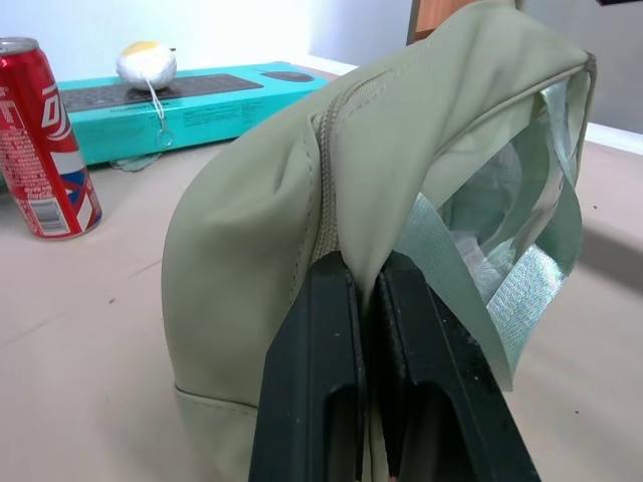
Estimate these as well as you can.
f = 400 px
### So which is further, the spot at (205, 254) or the spot at (83, 387)?
spot at (83, 387)

### So which is further, the spot at (588, 374) or the spot at (40, 202)?
spot at (40, 202)

### So which is further, the spot at (632, 349) or the spot at (24, 270)?
spot at (24, 270)

### need distance the spot at (83, 387) to the spot at (588, 374)
Measure in mm. A rough figure will do. Number only.
282

### what is distance of the spot at (633, 408) to the camera
Measure in mm. A rough figure will do. Number only.
209

### Q: distance between the spot at (632, 349) and the spot at (633, 408) in mm? A rough figure will do. Number only.
47

